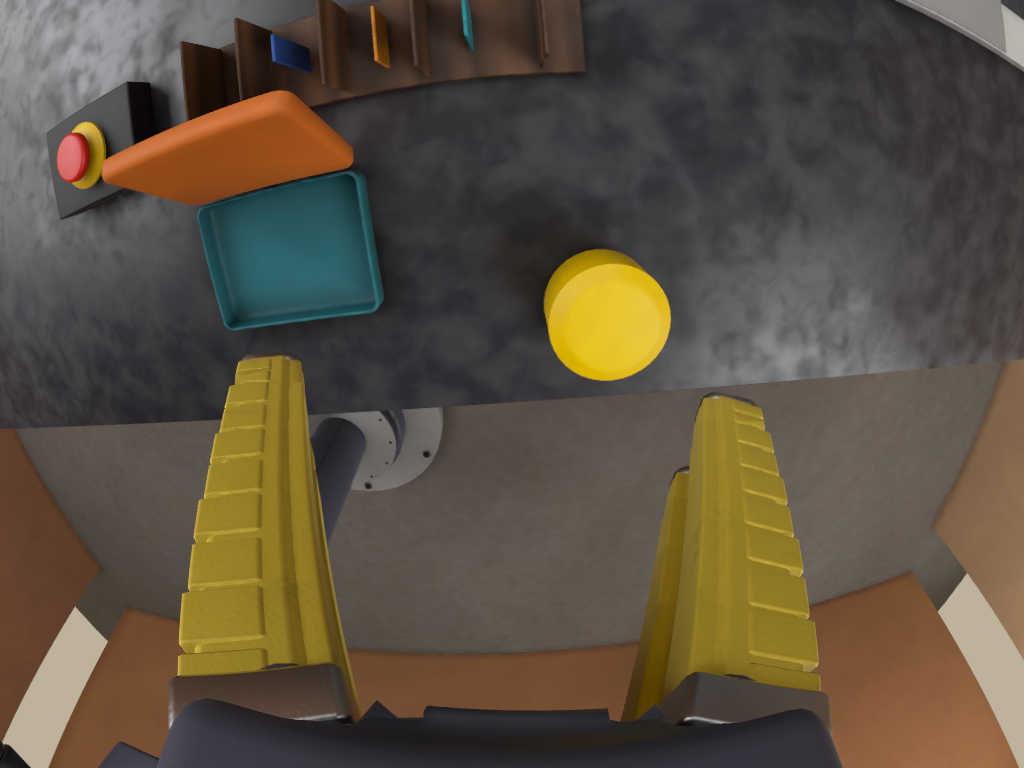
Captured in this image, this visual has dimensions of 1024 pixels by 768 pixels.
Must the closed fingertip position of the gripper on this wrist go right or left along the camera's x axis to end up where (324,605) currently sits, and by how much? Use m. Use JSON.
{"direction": "left", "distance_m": 0.025}

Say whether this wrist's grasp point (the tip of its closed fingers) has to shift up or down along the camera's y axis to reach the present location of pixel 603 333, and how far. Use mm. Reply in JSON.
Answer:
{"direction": "up", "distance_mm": 53}

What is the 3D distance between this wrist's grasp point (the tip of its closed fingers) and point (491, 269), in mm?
260

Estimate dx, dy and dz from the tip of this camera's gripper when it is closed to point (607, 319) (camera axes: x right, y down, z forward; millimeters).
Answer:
(74, -62, 189)

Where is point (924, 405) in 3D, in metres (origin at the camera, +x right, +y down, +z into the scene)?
(1.655, 0.086, 1.346)

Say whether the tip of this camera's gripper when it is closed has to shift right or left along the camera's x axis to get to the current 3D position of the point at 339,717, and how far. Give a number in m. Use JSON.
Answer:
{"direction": "left", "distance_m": 0.017}

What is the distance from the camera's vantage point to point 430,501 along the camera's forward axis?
1500 millimetres

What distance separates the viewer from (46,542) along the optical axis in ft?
4.912

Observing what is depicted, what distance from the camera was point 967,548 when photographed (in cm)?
142.4

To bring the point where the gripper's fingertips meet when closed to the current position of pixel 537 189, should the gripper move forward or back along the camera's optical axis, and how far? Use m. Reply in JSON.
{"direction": "forward", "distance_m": 0.202}

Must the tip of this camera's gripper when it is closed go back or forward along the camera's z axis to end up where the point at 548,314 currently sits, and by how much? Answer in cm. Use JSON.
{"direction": "forward", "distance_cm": 20.4}

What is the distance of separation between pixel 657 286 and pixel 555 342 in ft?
0.290

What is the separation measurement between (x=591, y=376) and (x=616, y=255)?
98 mm

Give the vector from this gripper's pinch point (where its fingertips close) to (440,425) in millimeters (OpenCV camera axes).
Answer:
(-198, 102, 1152)

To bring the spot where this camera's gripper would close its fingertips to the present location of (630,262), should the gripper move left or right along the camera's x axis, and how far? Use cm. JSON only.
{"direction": "right", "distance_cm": 9.4}

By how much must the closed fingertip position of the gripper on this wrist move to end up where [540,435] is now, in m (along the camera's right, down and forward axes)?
(0.088, 0.138, 1.226)

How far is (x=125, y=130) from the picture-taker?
267mm

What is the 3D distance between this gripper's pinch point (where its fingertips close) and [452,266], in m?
0.263

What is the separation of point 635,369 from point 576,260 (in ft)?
0.323

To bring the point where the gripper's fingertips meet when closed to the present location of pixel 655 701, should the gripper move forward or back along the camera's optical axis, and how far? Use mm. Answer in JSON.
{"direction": "back", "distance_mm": 68}
